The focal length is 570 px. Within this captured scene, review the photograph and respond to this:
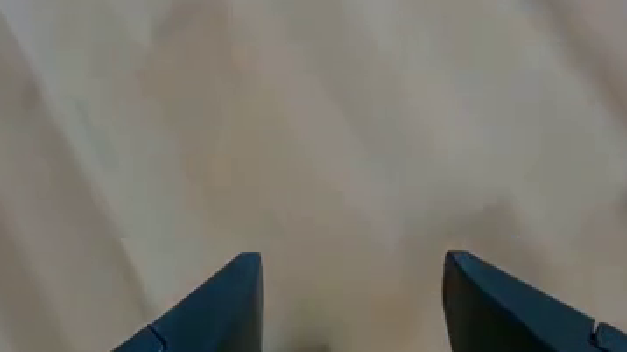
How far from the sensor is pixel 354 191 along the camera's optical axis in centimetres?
20.6

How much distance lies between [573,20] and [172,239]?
165 millimetres

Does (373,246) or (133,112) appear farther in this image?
(133,112)

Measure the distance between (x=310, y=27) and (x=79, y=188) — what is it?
0.117 meters

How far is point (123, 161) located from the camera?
0.771ft

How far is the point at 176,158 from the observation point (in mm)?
228

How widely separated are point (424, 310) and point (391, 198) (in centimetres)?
4.0

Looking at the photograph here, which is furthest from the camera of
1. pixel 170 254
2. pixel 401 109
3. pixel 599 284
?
pixel 170 254

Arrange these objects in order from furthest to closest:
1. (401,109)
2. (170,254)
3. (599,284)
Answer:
(170,254) → (401,109) → (599,284)

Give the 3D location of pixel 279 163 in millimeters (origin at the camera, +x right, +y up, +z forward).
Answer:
(-13, 5, 215)

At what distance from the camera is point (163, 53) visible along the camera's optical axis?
23.2 cm

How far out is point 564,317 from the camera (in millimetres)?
77

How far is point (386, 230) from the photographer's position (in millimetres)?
202

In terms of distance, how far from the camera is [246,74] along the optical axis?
0.221 m

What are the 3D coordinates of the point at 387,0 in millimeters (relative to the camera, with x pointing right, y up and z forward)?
(27, 63, 206)

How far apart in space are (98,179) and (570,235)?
18.1 centimetres

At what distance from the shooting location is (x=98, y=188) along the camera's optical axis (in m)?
0.238

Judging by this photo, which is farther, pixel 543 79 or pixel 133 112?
pixel 133 112

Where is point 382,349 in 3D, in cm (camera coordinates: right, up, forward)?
(2.4, -6.1, 20.0)

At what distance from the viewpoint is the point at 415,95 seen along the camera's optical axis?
0.202 metres

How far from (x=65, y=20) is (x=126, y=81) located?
0.042 meters

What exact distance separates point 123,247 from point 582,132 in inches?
6.97

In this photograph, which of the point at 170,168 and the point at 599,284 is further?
the point at 170,168
